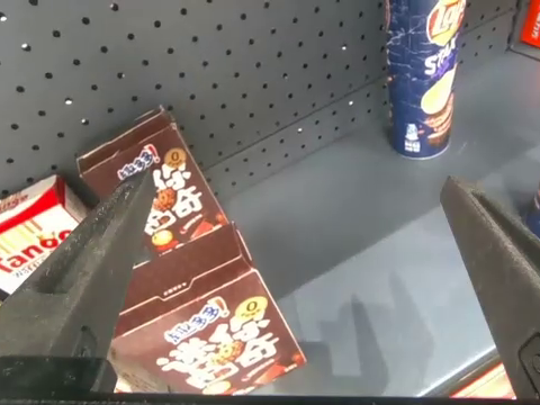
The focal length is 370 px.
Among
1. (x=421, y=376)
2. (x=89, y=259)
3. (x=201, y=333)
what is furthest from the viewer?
(x=421, y=376)

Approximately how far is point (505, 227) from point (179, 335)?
17.7cm

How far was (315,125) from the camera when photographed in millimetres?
461

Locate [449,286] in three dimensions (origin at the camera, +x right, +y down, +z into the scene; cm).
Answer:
(16.0, 7.5, 32.7)

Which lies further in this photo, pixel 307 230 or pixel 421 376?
pixel 307 230

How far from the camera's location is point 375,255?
0.365 meters

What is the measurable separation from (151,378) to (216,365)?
0.043m

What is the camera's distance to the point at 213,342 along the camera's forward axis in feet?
0.756

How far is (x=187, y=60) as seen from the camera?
0.350m

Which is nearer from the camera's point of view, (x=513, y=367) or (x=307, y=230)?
(x=513, y=367)

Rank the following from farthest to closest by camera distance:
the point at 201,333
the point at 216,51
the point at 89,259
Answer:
1. the point at 216,51
2. the point at 201,333
3. the point at 89,259

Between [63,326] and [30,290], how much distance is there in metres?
0.013

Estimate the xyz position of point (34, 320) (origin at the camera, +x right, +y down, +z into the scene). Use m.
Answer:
(-0.044, 0.022, 0.068)

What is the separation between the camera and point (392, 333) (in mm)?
312

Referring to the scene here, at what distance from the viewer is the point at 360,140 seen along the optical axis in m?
0.481

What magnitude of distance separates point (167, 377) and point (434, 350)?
0.208m

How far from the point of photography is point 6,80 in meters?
0.297

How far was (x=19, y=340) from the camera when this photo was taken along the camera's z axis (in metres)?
0.064

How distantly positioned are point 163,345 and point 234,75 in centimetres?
27.4

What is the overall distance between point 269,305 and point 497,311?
15.5 cm

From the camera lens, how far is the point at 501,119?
1.485ft

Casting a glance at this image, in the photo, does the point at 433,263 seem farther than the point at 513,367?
Yes

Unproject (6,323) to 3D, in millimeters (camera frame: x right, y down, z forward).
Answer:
(-49, 22, 67)
